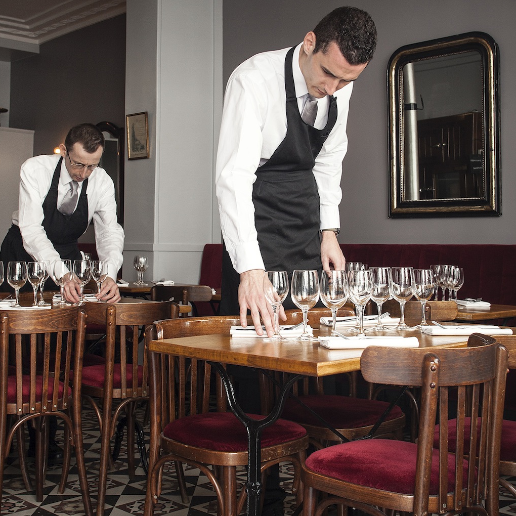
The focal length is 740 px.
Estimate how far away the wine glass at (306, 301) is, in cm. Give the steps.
Endpoints: (305, 270), (305, 340)
Actual span ≈ 18.8 cm
Span in the image = 340 − 270 = 70 px
Depth = focal length × actual span ÷ span in the image = 740 × 18.8 ÷ 70 = 198.7 cm
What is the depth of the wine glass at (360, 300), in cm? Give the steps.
Endpoints: (360, 269), (360, 335)
Actual span ≈ 18.9 cm
Span in the image = 335 − 269 = 66 px
Depth = focal length × actual span ÷ span in the image = 740 × 18.9 ÷ 66 = 211.9 cm
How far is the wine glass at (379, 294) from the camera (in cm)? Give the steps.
Endpoints: (378, 267), (384, 328)
Actual span ≈ 18.4 cm
Span in the image = √((384 − 378)² + (328 − 267)²) = 61 px
Depth = focal length × actual span ÷ span in the image = 740 × 18.4 ÷ 61 = 223.2 cm
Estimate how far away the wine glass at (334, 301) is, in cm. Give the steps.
Endpoints: (332, 270), (336, 336)
Actual span ≈ 18.3 cm
Span in the image = √((336 − 332)² + (336 − 270)²) = 66 px
Depth = focal length × actual span ÷ span in the image = 740 × 18.3 ÷ 66 = 205.2 cm
